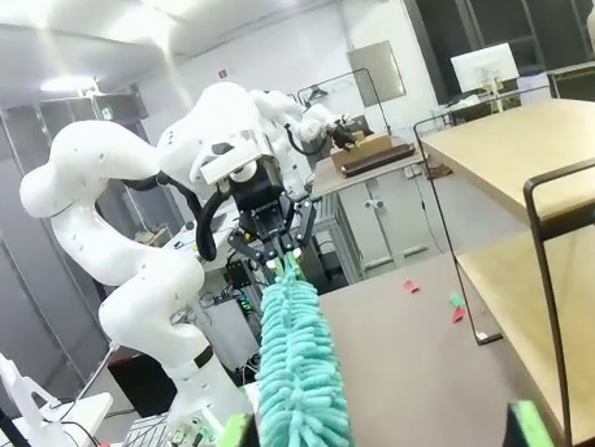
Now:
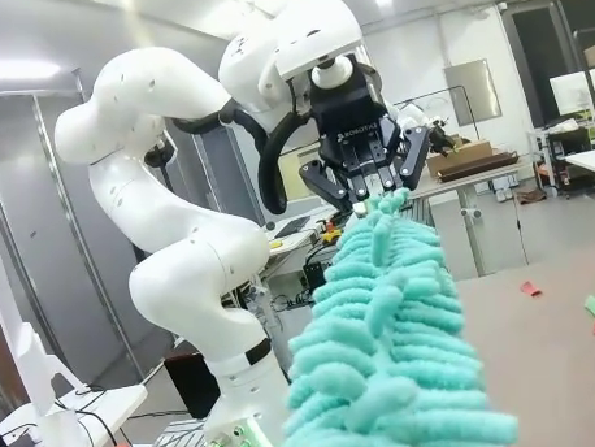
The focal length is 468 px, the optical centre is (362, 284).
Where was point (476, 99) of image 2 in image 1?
[380, 80]
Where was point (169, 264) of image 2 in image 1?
[129, 299]
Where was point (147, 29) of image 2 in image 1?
[61, 43]
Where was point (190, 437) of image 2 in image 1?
[154, 430]
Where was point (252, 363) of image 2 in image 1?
[200, 366]
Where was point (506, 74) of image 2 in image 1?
[408, 54]
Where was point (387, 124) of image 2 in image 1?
[285, 199]
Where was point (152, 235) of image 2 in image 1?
[111, 273]
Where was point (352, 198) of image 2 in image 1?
[265, 257]
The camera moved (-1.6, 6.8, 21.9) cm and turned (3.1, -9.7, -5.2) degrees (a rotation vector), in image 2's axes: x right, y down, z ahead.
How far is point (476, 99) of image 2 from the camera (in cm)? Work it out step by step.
Match in image 1: (380, 80)
Lens distortion: too large to triangulate
Depth by eye ≈ 541.9 cm
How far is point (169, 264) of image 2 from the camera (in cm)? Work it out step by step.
Match in image 1: (129, 299)
Lens distortion: too large to triangulate
Depth by eye ≈ 65.0 cm
